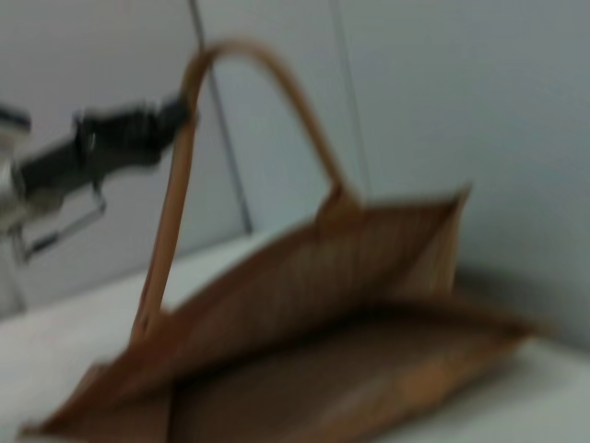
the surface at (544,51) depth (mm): 438
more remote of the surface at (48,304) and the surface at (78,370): surface at (48,304)
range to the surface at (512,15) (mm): 455
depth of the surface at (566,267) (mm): 489
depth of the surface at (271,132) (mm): 899
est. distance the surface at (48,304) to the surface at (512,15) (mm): 795
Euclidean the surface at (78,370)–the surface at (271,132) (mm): 457
